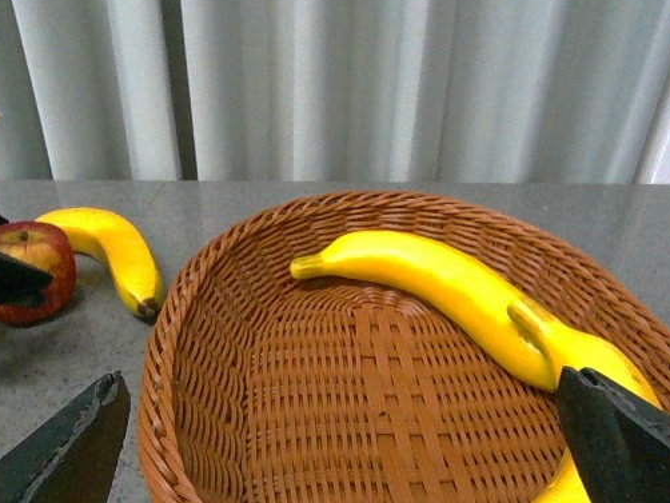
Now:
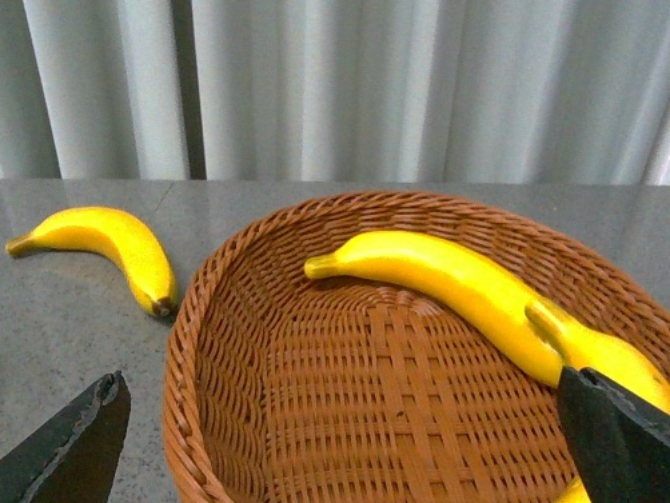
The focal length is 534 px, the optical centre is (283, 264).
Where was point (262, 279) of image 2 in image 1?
[247, 279]
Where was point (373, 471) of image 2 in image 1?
[352, 472]
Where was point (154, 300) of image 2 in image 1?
[139, 301]
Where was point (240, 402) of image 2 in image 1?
[221, 403]
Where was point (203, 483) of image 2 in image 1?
[174, 485]
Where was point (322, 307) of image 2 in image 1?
[307, 307]
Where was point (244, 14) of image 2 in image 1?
[234, 13]
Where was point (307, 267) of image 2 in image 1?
[293, 267]
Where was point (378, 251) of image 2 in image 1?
[364, 251]
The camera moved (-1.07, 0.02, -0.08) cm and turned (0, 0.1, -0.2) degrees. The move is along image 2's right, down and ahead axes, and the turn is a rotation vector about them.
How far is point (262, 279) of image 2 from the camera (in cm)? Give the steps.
Same point in image 1: (247, 279)
Lens distortion: small
Without the rotation = (247, 279) rotated by (0, -0.1, 0.2) degrees = (246, 279)
Disparity in x = 246 - 262 = -16 px
Pixels from centre = 246 - 283 = -37 px
Depth = (focal length × move right - pixels from centre × move ahead) / disparity = (534 × (-1.07) - (-37) × (-0.08)) / (-16) = (-571.38 - 2.96) / (-16) = -574.34 / (-16) = 35.9 cm
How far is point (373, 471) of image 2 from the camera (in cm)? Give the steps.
Same point in image 1: (352, 472)
Lens distortion: small
Without the rotation = (352, 472) rotated by (0, -0.1, 0.2) degrees = (350, 472)
Disparity in x = 350 - 373 = -23 px
Pixels from centre = 350 - 283 = 67 px
Depth = (focal length × move right - pixels from centre × move ahead) / disparity = (534 × (-1.07) - 67 × (-0.08)) / (-23) = (-571.38 - (-5.36)) / (-23) = -566.02 / (-23) = 24.6 cm
